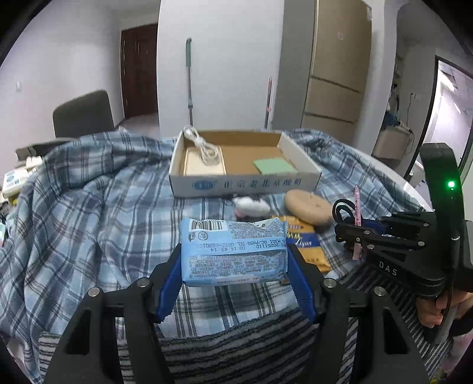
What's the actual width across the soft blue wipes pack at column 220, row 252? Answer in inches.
Close to 1.5in.

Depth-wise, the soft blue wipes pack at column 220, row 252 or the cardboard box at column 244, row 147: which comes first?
The soft blue wipes pack is nearer the lens.

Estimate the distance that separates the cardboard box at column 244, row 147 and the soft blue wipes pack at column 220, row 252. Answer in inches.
I get 13.7in.

